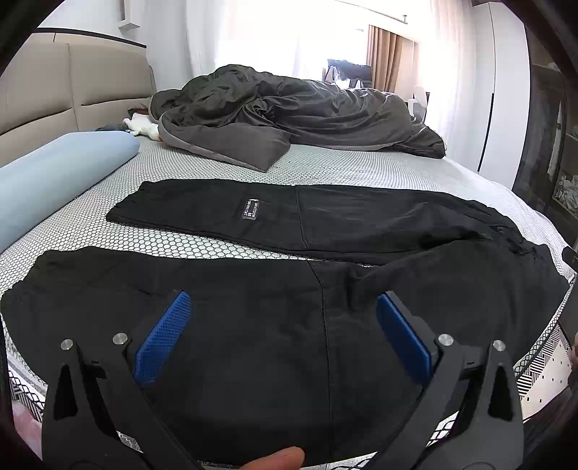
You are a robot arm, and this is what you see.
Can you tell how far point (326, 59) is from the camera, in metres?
1.602m.

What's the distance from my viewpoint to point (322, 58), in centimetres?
159.6cm.

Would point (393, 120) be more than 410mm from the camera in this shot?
Yes.

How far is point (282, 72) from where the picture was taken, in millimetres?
1667mm.

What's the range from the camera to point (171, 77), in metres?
1.578m.

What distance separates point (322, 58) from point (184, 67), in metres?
1.315m.

